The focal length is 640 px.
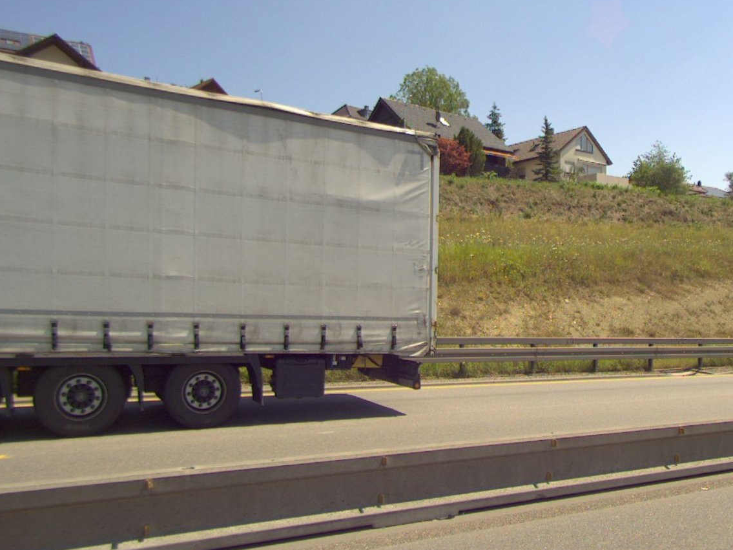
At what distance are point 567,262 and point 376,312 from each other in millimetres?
17350

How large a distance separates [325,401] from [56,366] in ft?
12.1

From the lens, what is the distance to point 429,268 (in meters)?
9.34

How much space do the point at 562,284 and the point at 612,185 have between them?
2931 centimetres

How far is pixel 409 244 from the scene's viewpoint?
9230mm

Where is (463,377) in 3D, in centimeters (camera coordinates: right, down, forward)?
(203, 204, 1308)

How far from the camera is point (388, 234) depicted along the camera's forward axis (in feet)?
29.9

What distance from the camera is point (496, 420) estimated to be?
26.9 feet

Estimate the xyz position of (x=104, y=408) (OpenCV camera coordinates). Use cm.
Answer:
(-356, 178, 933)

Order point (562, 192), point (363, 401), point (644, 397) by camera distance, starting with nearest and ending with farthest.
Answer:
point (363, 401) → point (644, 397) → point (562, 192)

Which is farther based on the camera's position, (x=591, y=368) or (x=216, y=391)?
(x=591, y=368)

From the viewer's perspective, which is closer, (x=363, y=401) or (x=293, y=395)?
(x=363, y=401)

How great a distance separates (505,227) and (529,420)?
1031 inches

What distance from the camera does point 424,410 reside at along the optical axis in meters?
9.10

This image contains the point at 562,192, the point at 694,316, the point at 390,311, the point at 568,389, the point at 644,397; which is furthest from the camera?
the point at 562,192

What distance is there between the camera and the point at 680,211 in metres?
48.0

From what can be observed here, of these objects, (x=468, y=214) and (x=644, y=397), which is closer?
(x=468, y=214)

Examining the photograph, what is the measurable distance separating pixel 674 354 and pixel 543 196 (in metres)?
28.5

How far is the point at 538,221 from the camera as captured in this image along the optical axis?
4095 centimetres

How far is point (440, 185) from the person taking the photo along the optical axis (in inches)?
372

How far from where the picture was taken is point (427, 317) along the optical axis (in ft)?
31.1

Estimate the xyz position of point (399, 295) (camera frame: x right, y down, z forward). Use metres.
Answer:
(0.48, 0.27, 9.17)

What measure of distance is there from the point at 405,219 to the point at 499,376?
5.58 m
